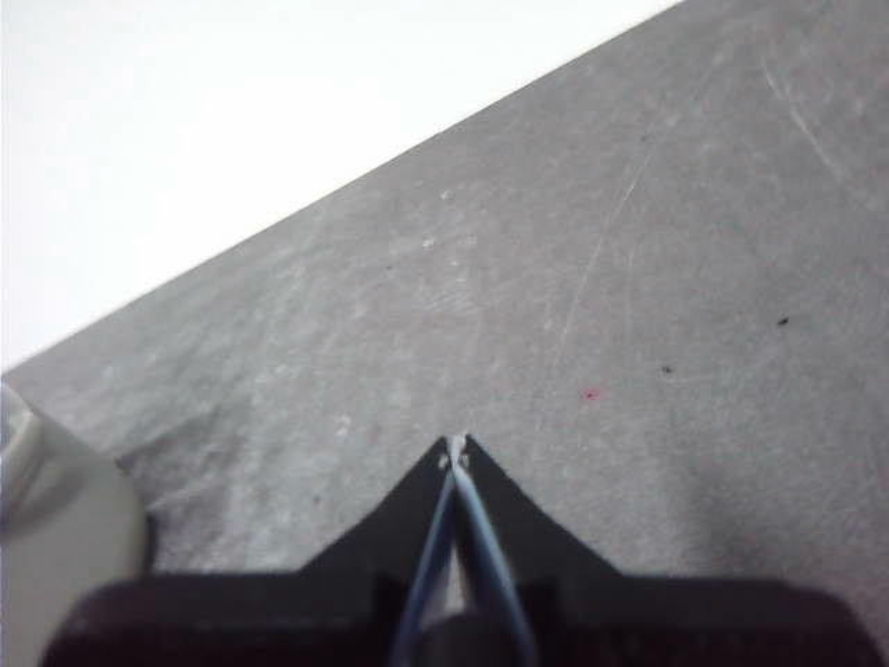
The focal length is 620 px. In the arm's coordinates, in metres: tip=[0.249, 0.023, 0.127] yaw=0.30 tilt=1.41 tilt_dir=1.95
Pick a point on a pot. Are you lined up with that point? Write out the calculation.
Pot: pixel (56, 516)
Going straight down, the gripper lands: below the picture
Gap right in the picture ≈ -0.237 m
Gap up in the picture ≈ 0.113 m
Picture right, in the arm's axes = (cos(yaw), sin(yaw)) = (cos(0.30), sin(0.30)) = (0.955, 0.296)
Picture up, in the arm's axes = (-sin(yaw), cos(yaw)) = (-0.296, 0.955)
Move = gap right * picture right + gap up * picture up = -0.237 * (0.955, 0.296) + 0.113 * (-0.296, 0.955) = (-0.260, 0.038) m
Goal = tip + move = (0.249, 0.023) + (-0.260, 0.038) = (-0.011, 0.061) m
Length of the move = sqrt((-0.260)^2 + 0.038^2) = 0.263 m
Lined up (within 0.02 m)? 0.263 >= 0.02, so no
